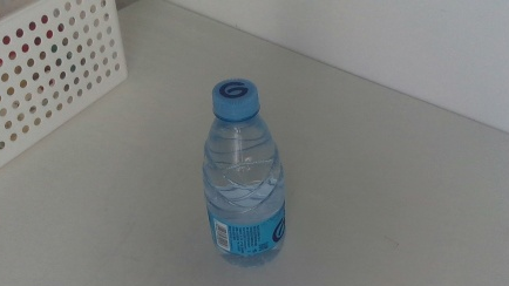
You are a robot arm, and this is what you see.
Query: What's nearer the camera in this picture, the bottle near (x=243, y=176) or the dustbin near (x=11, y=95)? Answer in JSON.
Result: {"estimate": "bottle"}
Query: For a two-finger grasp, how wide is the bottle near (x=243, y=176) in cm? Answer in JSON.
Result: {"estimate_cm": 5.9}
